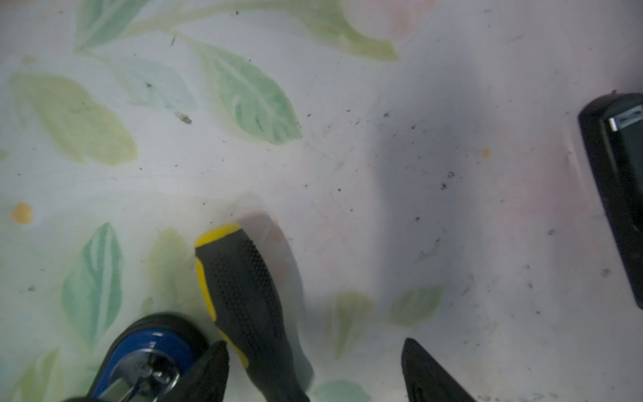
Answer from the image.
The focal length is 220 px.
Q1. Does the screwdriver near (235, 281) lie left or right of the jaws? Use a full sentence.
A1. To reach the screwdriver near (235, 281), the hand has to go left.

